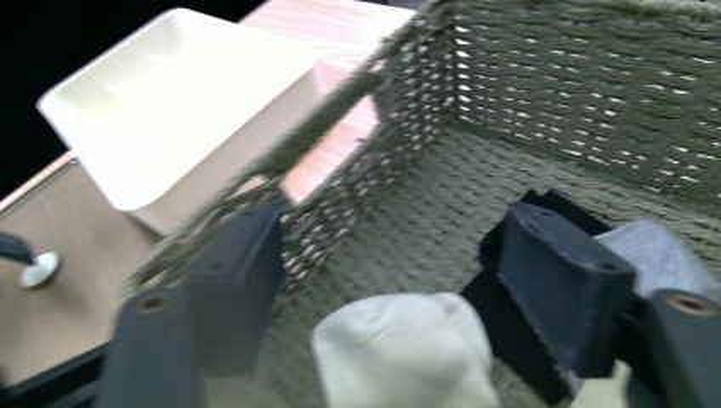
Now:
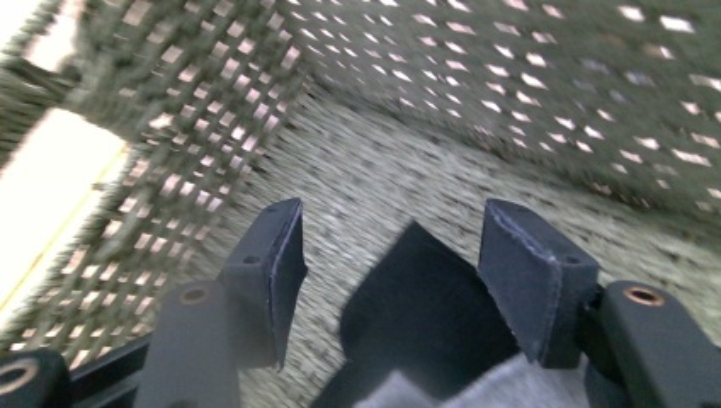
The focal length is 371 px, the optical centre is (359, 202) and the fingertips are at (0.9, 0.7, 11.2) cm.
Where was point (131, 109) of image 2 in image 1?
[389, 103]
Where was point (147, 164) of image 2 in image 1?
[384, 135]
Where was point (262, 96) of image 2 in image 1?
[431, 119]
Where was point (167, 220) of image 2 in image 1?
[372, 178]
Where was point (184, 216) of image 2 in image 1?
[378, 180]
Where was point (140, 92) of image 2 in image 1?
[394, 96]
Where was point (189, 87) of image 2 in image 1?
[409, 101]
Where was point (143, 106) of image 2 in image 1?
[393, 103]
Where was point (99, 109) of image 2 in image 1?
[381, 98]
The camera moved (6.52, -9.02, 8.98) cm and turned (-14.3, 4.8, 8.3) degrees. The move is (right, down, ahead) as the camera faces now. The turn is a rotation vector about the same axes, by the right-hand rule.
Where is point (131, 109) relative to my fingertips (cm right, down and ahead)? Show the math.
Match in image 1: (389, 103)
Lens distortion: small
With the camera's turn undone = (389, 103) rotated by (14.3, -4.8, -8.3) degrees = (336, -7)
Shift in x = 336 − 131 = 205 px
Pixels from centre = 336 − 359 = -23 px
Depth = (focal length × move right − pixels from centre × move ahead) / shift = (371 × 6.52 − (-23) × 8.98) / 205 = (2418.92 − (-206.54)) / 205 = 2625.46 / 205 = 12.8 cm
Right of the camera = (x − centre x) × depth / focal length = (131 − 359) × 12.8 / 371 = -7.9 cm
Down from the camera = (y − centre y) × depth / focal length = (109 − 202) × 12.8 / 371 = -3.2 cm
Offset = (right, down, depth) − fingertips = (-7.9, -3.2, 12.8) − (0.9, 0.7, 11.2) = (-8.8, -3.9, 1.6) cm
Is that point where the fingertips would close? no
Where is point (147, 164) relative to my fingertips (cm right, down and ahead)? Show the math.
Match in image 1: (384, 135)
Lens distortion: small
With the camera's turn undone = (384, 135) rotated by (14.3, -4.8, -8.3) degrees = (336, 32)
Shift in x = 336 − 147 = 189 px
Pixels from centre = 336 − 359 = -23 px
Depth = (focal length × move right − pixels from centre × move ahead) / shift = (371 × 6.52 − (-23) × 8.98) / 189 = (2418.92 − (-206.54)) / 189 = 2625.46 / 189 = 13.9 cm
Right of the camera ≈ -8.1 cm
Down from the camera ≈ -1.5 cm
Offset = (right, down, depth) − fingertips = (-8.1, -1.5, 13.9) − (0.9, 0.7, 11.2) = (-9.0, -2.2, 2.7) cm
Is that point where the fingertips would close? no
